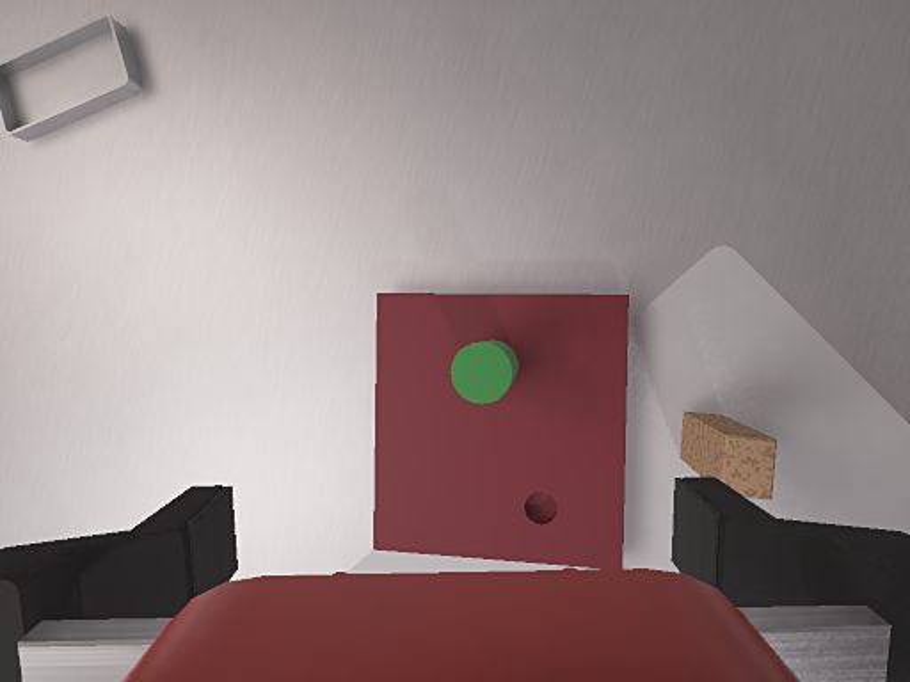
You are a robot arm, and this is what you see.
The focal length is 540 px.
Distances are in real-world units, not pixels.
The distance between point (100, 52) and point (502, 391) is 31.1 cm.
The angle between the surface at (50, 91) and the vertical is 90°.
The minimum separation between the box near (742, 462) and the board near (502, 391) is 2.8 cm.
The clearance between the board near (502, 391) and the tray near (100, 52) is 18.9 cm.
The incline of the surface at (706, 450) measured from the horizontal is 90°.
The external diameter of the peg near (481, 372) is 2.5 cm.
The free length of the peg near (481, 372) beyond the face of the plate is 5.3 cm.
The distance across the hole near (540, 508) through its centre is 1.6 cm.
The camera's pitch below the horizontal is 81°.
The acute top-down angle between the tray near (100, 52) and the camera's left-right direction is 17°.
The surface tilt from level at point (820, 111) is 0°.
